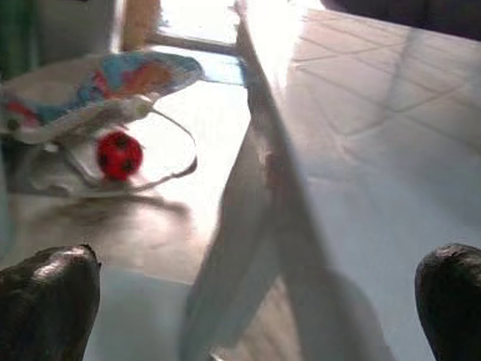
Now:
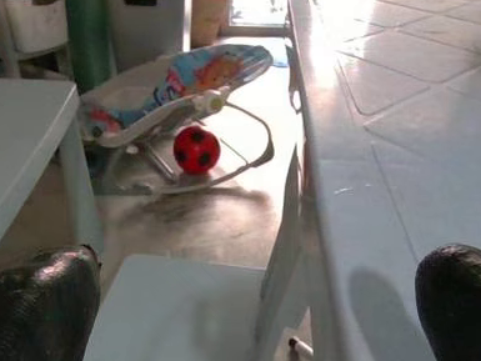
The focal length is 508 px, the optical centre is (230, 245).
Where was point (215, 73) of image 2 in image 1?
[144, 78]
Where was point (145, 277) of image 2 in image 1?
hidden
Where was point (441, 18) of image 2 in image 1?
[388, 51]
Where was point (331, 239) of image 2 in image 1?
[339, 264]
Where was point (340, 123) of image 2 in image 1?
[320, 141]
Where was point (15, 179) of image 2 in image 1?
out of view
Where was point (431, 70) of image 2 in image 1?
[391, 99]
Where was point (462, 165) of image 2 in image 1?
[443, 196]
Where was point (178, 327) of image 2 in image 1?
[96, 341]
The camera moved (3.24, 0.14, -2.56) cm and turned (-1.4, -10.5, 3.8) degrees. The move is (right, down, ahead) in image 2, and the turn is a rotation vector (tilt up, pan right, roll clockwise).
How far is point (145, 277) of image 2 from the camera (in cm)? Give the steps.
Match in image 1: hidden, so can't triangulate
Estimated depth ≈ 84.6 cm
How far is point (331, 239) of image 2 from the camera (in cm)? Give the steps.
Match in image 1: (339, 264)
Lens distortion: small
Without the rotation = (339, 264) rotated by (1.4, 10.5, -3.8) degrees = (442, 241)
Disparity in x = 442 - 331 = 111 px
Pixels from centre = 442 - 230 = 212 px
Depth = (focal length · move right - pixels from centre · move ahead) / disparity = (508 · 3.24 - 212 · (-2.56)) / 111 = (1645.92 - (-542.72)) / 111 = 2188.64 / 111 = 19.7 cm
